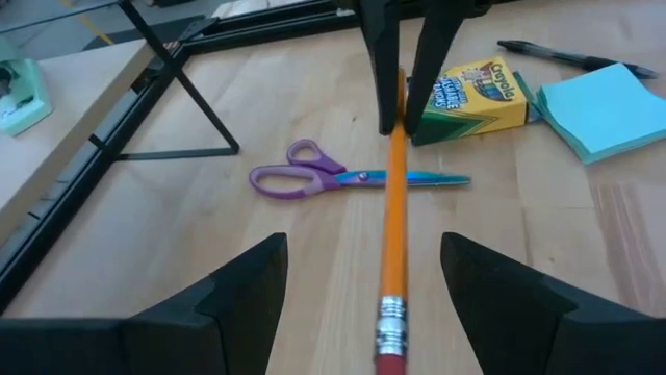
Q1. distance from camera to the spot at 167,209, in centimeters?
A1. 36.7 cm

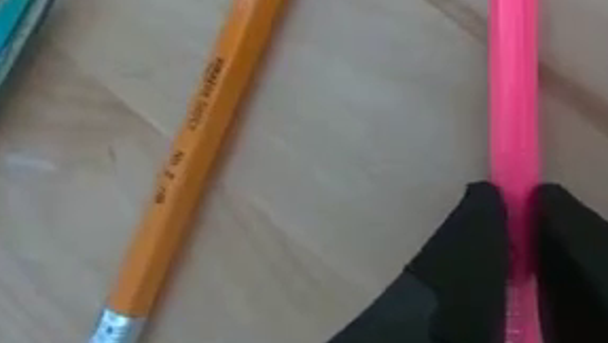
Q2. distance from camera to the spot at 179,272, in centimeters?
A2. 12.5 cm

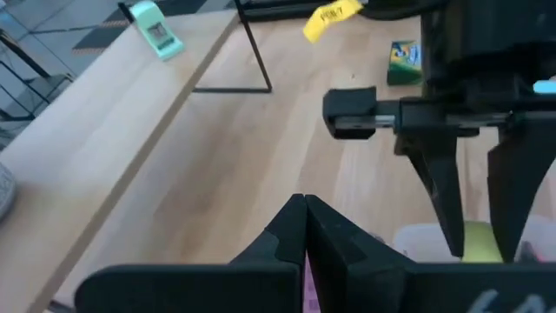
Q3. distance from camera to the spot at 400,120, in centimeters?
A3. 17.4 cm

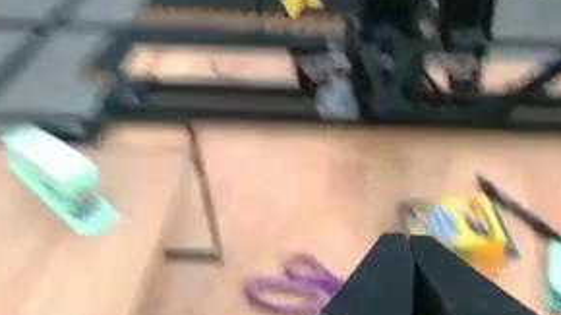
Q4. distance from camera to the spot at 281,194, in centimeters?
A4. 73.3 cm

